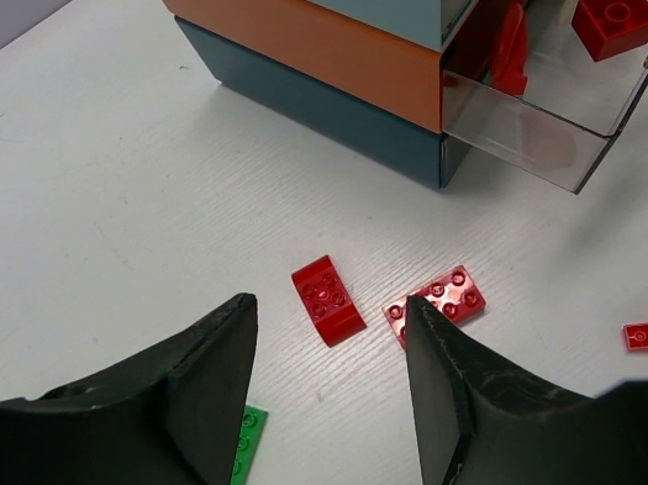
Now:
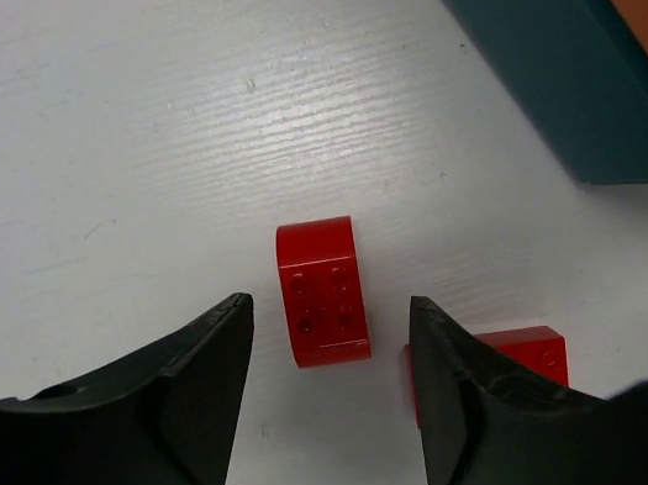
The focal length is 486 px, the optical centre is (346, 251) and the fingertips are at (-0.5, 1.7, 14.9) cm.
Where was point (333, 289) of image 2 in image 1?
[328, 287]
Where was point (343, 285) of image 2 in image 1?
[333, 284]
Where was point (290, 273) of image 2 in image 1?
[302, 285]
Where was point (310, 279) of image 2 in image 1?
[313, 284]
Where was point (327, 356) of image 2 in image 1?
[338, 329]
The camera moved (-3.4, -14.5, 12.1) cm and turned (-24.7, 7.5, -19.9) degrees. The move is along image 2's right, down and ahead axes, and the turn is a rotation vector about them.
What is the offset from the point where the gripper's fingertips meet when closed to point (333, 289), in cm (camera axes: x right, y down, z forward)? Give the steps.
Same point in image 1: (328, 287)
Lens distortion: small
Without the rotation = (328, 287) rotated by (24.7, -7.5, 19.9) degrees = (287, 52)
Disparity in y = 52 - 289 = -237 px
Pixels from centre = 52 - 251 = -199 px
Depth = (focal length * move down - pixels from centre * move ahead) / disparity = (486 * (-14.5) - (-199) * 12.1) / (-237) = (-7047 - (-2407.9)) / (-237) = -4639.1 / (-237) = 19.6 cm
Right of the camera = (x - centre x) * depth / focal length = (333 - 346) * 19.6 / 486 = -0.5 cm
Down from the camera = (y - centre y) * depth / focal length = (289 - 251) * 19.6 / 486 = 1.5 cm
From the fingertips = (right, down, depth) - fingertips = (-0.5, 1.5, 19.6) - (-0.5, 1.7, 14.9) = (0.0, -0.2, 4.7) cm
Between the fingers? no
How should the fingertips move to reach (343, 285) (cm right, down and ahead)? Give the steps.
Same point in image 1: (333, 284)
Lens distortion: small
Without the rotation = (333, 284) rotated by (24.7, -7.5, 19.9) degrees = (293, 50)
Disparity in y = 50 - 285 = -235 px
Pixels from centre = 50 - 251 = -201 px
Depth = (focal length * move down - pixels from centre * move ahead) / disparity = (486 * (-14.5) - (-201) * 12.1) / (-235) = (-7047 - (-2432.1)) / (-235) = -4614.9 / (-235) = 19.6 cm
Right of the camera = (x - centre x) * depth / focal length = (343 - 346) * 19.6 / 486 = -0.1 cm
Down from the camera = (y - centre y) * depth / focal length = (285 - 251) * 19.6 / 486 = 1.4 cm
From the fingertips = (right, down, depth) - fingertips = (-0.1, 1.4, 19.6) - (-0.5, 1.7, 14.9) = (0.4, -0.3, 4.7) cm
Between the fingers? no
